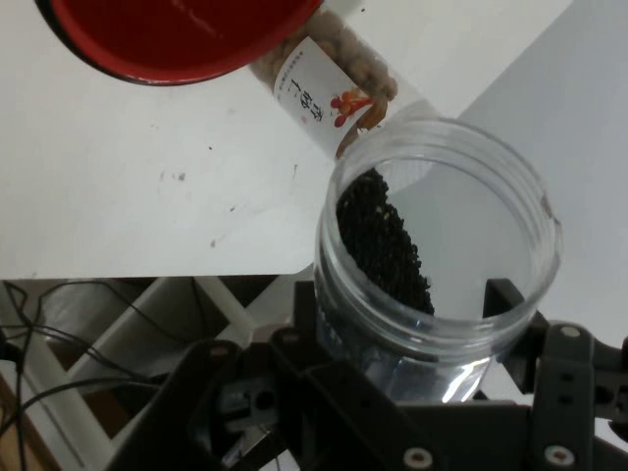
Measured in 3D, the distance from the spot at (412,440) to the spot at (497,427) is 2.4cm.
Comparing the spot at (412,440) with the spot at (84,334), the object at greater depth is the spot at (84,334).
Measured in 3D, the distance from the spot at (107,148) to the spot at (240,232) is 23.2cm.
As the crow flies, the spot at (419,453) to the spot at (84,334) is 163.8cm.
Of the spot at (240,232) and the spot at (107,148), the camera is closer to the spot at (107,148).
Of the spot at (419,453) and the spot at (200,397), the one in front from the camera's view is the spot at (419,453).
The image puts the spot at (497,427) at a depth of 11.0cm.
